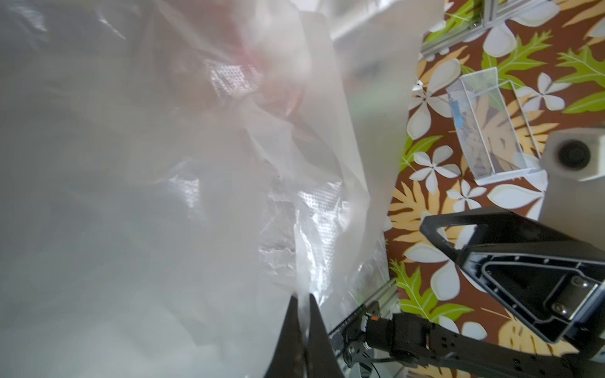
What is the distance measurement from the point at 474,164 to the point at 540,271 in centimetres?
52.2

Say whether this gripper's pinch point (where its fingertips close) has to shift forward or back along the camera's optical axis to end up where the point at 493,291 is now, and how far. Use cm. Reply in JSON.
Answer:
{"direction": "forward", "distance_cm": 5.6}

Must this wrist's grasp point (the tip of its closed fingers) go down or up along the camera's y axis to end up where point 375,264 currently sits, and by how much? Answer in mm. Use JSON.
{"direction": "down", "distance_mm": 173}

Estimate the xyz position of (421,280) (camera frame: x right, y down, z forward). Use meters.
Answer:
(0.409, 0.298, 0.720)

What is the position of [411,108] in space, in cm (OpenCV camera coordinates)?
(40.8, -27.0, 78.1)

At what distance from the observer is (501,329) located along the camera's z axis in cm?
58.5

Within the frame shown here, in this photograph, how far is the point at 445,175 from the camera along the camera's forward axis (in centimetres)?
69.6

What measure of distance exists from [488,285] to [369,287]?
0.49 meters

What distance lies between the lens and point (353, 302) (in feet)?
1.70

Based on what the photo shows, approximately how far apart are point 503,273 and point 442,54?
0.83 meters

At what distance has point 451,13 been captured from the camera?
2.047 feet

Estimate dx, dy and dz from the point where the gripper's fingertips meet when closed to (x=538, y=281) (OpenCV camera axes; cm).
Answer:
(16.6, 1.2, 5.3)

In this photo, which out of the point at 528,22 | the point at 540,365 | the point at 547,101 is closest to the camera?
the point at 540,365

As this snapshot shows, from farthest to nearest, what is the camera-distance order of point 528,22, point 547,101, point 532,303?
point 528,22 → point 547,101 → point 532,303

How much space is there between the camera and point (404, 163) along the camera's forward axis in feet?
2.57

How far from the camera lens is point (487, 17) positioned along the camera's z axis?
618 millimetres

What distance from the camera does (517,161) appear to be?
589 mm

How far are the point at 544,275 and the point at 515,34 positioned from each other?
0.81 metres

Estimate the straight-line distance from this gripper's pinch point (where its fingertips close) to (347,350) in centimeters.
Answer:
47.8

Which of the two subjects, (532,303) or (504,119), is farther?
(504,119)

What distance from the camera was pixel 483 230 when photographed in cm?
19.7

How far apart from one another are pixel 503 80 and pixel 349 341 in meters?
0.80

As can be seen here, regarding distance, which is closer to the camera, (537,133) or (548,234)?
(548,234)

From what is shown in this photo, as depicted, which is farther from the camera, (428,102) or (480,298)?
(428,102)

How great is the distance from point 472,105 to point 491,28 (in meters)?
0.22

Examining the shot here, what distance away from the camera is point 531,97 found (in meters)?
0.58

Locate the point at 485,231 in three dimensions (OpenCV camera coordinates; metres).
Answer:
(0.171, 0.038, 0.196)
